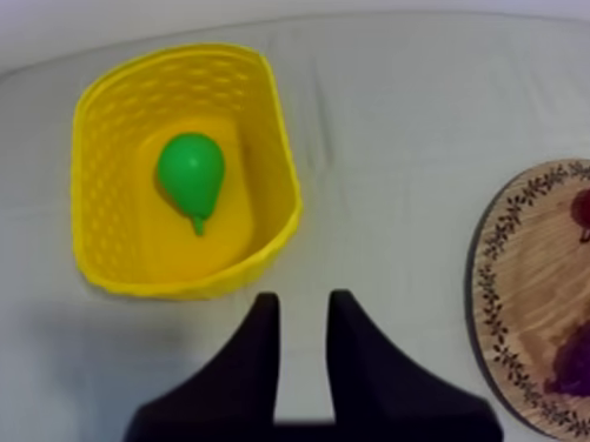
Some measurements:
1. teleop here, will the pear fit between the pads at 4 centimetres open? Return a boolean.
false
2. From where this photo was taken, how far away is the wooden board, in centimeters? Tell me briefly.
Estimated at 44.3 centimetres.
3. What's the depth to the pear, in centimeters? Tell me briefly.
The depth is 42.0 centimetres.
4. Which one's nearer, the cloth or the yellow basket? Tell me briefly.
Should be the yellow basket.
